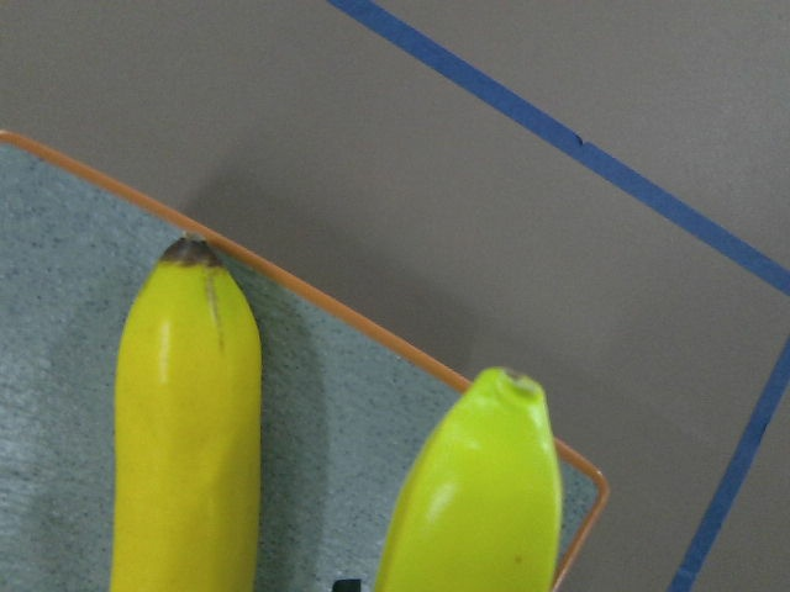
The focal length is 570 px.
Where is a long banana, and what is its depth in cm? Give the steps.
Pixel: (188, 376)
Edge pixels: (115, 412), (259, 416)
Size in pixels = sqrt((259 - 115)**2 + (416 - 412)**2) = 144 px
True size ~ 3.7 cm
Depth = focal length * true size / size in pixels = 570 * 3.7 / 144 = 14.6 cm
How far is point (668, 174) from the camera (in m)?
0.252
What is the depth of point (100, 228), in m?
0.163
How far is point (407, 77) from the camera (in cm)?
23.5
